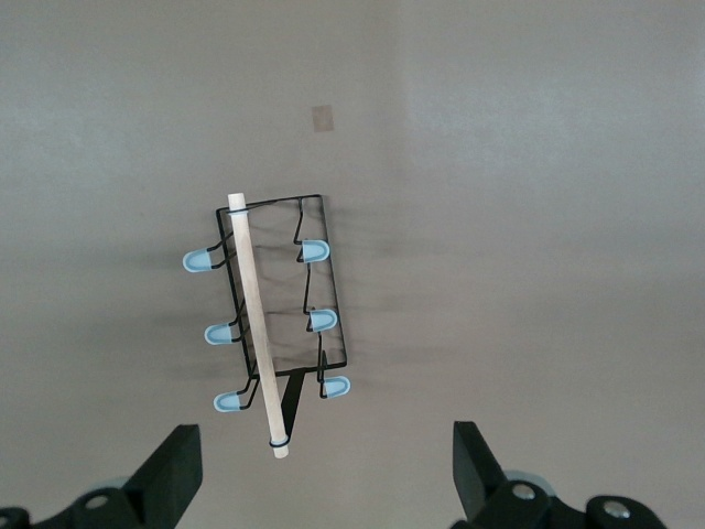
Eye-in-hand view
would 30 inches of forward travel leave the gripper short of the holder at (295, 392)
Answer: no
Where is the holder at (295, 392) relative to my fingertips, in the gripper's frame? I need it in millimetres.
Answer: left: 62 millimetres / down: 114 millimetres / forward: 332 millimetres
